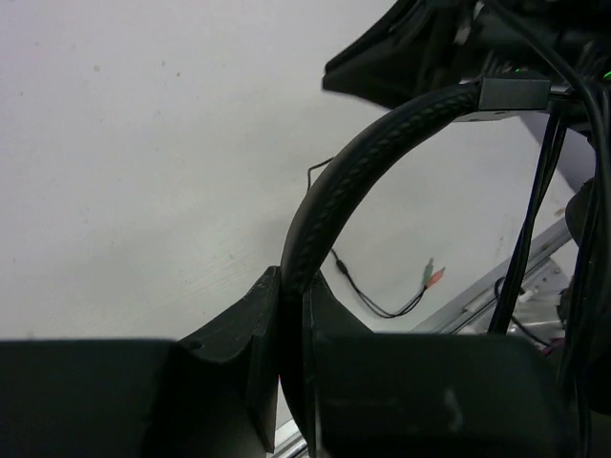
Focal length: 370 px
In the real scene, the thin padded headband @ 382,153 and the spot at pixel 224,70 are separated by 53.4 cm, point to point.
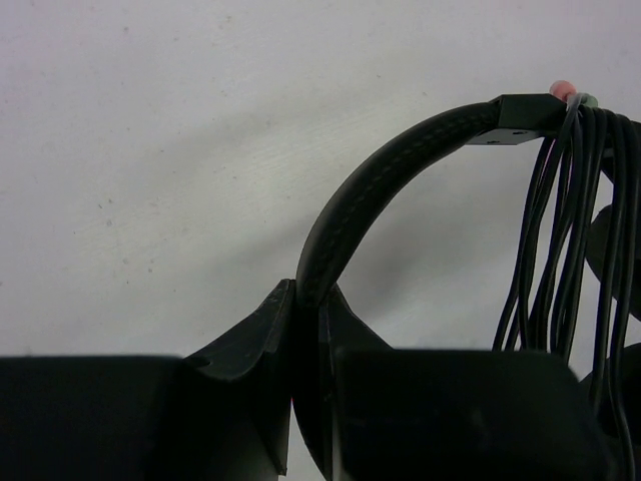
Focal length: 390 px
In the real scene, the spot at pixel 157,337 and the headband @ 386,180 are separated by 25.3 cm, point to point.
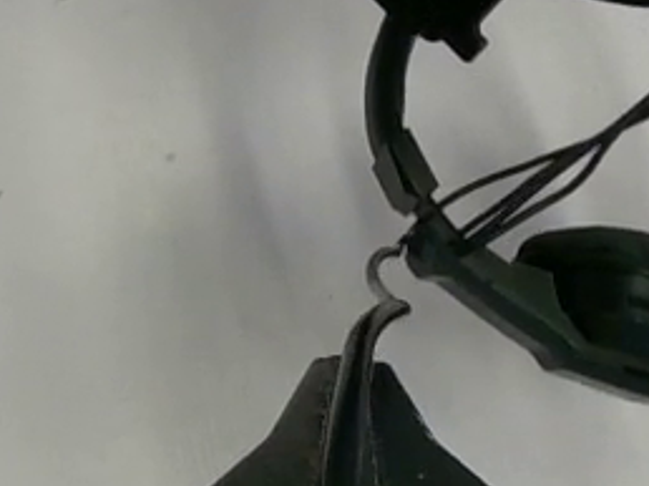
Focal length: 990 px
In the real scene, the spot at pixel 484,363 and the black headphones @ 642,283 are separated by 17.6 cm, point to point.
